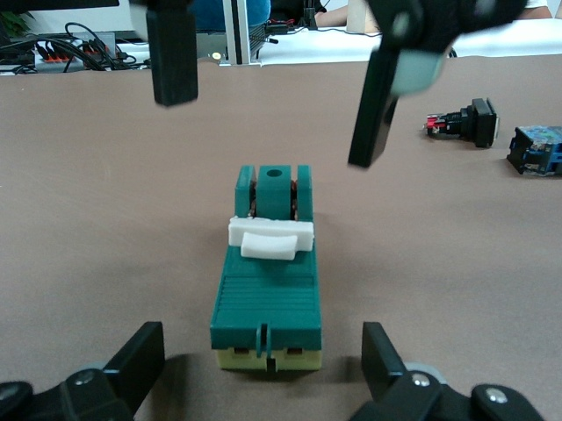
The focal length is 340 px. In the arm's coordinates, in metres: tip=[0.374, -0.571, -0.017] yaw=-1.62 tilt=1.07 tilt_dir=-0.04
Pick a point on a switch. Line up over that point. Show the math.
Switch: at (268, 273)
Spot straight below the gripper: (262, 342)
Offset right in the picture ≈ 0.006 m
Offset up in the picture ≈ 0.008 m
Picture right, in the arm's axes = (cos(yaw), sin(yaw)) = (cos(-1.62), sin(-1.62)) = (-0.049, -0.999)
Picture up, in the arm's axes = (-sin(yaw), cos(yaw)) = (0.999, -0.049)
Move = offset right × picture right + offset up × picture up = 0.006 × (-0.049, -0.999) + 0.008 × (0.999, -0.049) = (0.008, -0.006) m
New position = tip + move = (0.374, -0.571) + (0.008, -0.006) = (0.382, -0.577) m
Distance to move = √(0.008² + (-0.006)²) = 0.010 m
Lined up before moving (within 0.02 m)? 0.010 < 0.02, so yes
